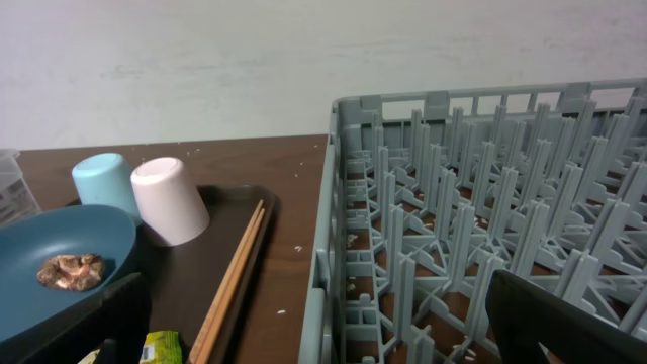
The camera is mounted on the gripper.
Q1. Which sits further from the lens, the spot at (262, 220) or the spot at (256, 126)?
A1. spot at (256, 126)

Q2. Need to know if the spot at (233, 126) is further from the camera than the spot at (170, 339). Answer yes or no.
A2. Yes

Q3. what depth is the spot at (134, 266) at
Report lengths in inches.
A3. 12.1

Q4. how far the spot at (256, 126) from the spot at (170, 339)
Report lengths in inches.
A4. 16.8

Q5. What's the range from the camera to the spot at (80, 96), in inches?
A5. 24.2

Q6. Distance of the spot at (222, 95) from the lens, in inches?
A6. 23.2

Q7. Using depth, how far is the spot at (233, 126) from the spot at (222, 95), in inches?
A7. 2.4

